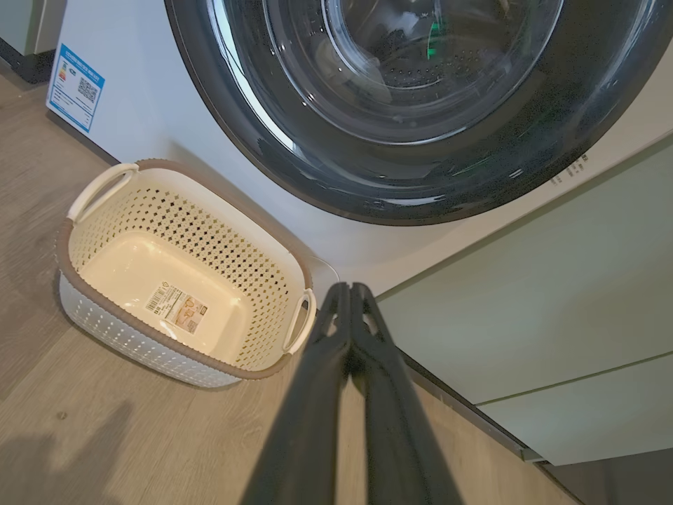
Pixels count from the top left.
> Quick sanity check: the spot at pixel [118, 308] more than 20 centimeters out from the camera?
Yes
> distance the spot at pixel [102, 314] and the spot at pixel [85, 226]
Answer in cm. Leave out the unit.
10.8
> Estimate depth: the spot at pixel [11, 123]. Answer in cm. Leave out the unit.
51.8
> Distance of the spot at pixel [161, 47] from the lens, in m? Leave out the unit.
0.416
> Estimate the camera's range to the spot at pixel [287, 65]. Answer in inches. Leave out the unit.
16.1
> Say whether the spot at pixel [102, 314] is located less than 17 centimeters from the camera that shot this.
No
